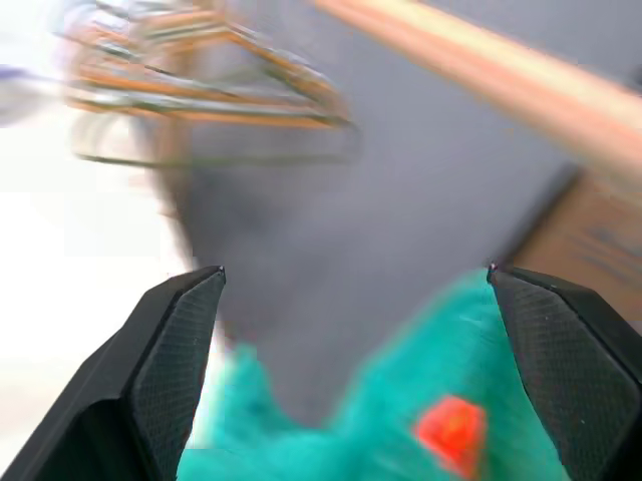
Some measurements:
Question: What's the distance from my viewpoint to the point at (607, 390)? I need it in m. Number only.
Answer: 0.065

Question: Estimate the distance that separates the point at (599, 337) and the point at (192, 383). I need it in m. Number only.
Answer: 0.077

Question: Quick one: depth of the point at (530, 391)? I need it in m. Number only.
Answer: 0.088

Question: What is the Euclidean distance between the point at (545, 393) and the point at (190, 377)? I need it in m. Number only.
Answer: 0.073

